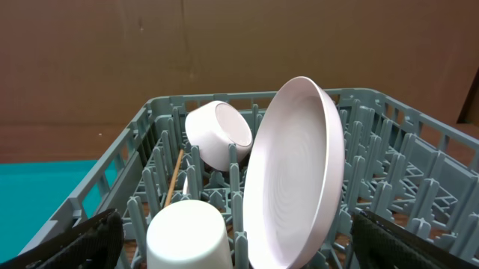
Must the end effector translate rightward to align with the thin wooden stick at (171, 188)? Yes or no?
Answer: No
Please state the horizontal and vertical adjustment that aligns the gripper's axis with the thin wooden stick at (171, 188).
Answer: Left: 102 mm, down: 157 mm
